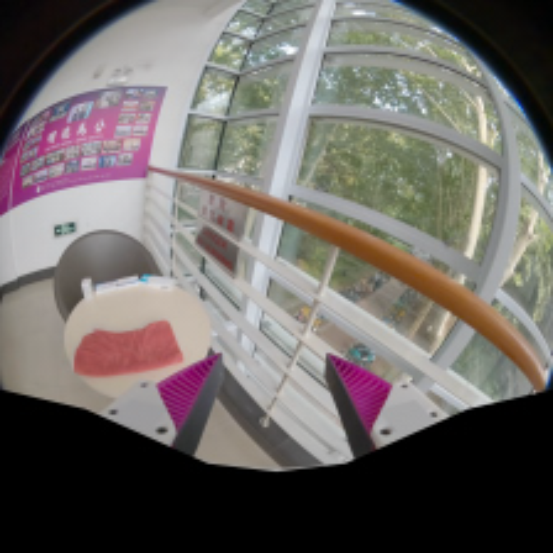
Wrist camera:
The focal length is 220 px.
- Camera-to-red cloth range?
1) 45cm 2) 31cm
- 1) 45cm
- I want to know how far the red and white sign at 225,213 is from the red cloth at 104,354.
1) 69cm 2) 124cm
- 1) 69cm
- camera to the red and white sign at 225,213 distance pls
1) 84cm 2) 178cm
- 1) 84cm
